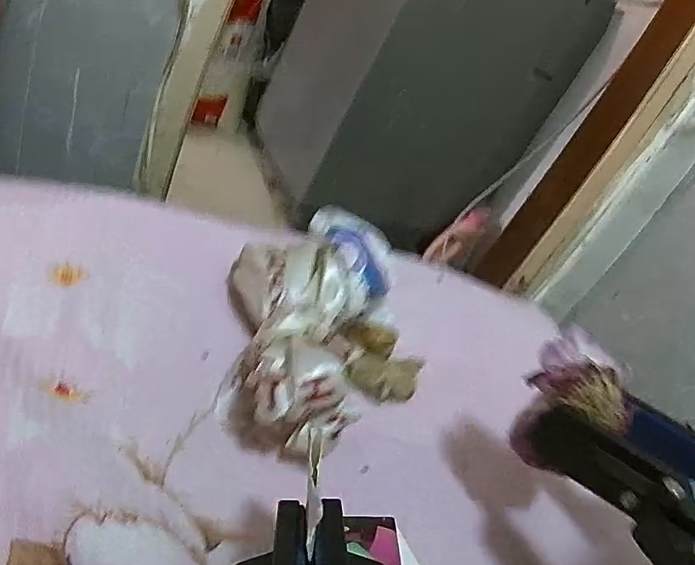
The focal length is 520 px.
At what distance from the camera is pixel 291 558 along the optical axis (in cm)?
8.7

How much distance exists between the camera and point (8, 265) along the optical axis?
0.527 ft

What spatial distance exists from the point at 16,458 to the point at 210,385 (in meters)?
0.071

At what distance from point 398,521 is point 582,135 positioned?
93.3 cm

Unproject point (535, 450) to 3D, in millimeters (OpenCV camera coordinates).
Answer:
(58, 49, 146)

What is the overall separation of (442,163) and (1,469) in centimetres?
118.0

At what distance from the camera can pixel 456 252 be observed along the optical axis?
4.207 feet

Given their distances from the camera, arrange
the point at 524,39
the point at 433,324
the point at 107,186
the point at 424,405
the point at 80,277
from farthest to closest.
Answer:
1. the point at 524,39
2. the point at 107,186
3. the point at 433,324
4. the point at 424,405
5. the point at 80,277

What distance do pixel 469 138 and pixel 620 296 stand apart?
49.0 cm

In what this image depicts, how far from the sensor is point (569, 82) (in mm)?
1115

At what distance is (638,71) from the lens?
31.08 inches

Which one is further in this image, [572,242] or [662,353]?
[572,242]

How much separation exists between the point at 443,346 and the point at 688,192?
852 millimetres

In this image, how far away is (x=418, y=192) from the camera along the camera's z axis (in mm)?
1242

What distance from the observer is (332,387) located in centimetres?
15.8

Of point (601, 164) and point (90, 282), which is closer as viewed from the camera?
point (90, 282)

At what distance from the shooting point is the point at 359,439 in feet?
0.581

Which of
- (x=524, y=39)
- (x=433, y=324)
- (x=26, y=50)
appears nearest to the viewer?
(x=433, y=324)

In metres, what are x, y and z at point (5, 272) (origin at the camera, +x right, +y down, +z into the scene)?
(-0.121, -0.009, 0.158)

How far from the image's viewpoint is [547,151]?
1.167 metres

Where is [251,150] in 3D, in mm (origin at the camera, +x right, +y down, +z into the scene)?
(-270, -391, 1473)

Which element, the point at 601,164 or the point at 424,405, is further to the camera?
the point at 601,164

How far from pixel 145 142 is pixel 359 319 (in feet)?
1.636
